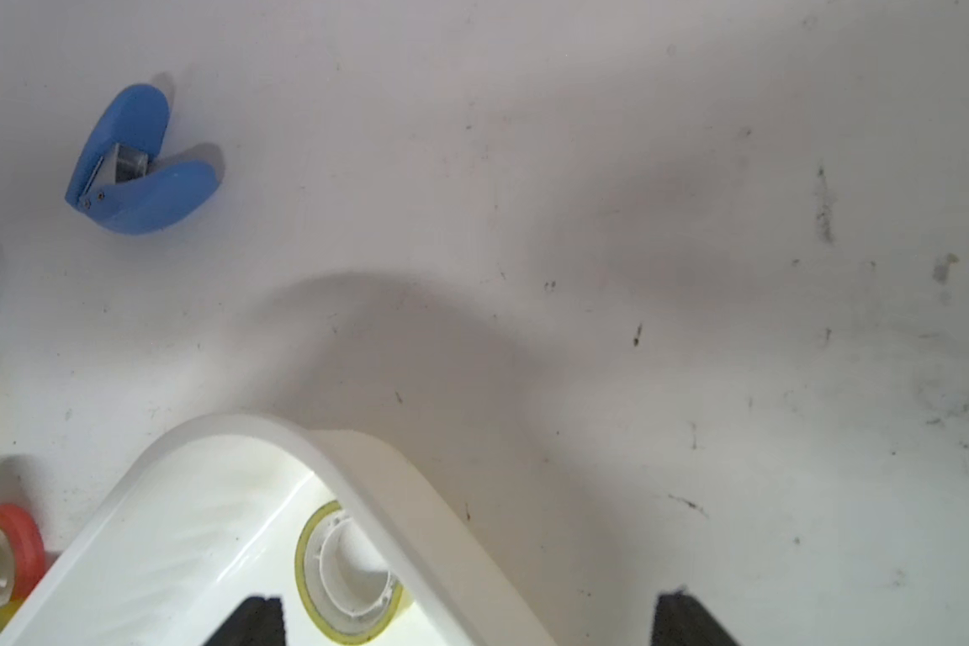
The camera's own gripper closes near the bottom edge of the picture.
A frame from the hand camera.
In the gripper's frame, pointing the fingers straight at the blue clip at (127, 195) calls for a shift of 13.9 centimeters left and 2.0 centimeters up.
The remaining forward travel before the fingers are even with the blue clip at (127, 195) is 16.3 centimeters.
